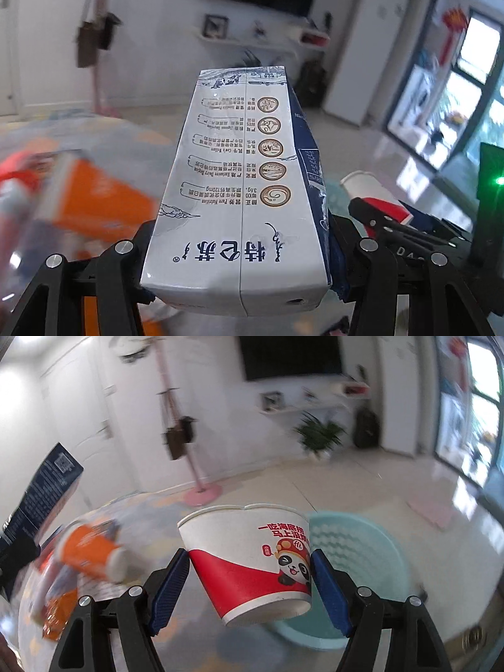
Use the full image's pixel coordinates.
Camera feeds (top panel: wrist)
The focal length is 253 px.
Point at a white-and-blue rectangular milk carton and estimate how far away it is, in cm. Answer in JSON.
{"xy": [240, 183], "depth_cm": 9.2}
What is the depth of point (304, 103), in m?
2.511
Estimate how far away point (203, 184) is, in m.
0.092
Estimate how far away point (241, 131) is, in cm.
11.2
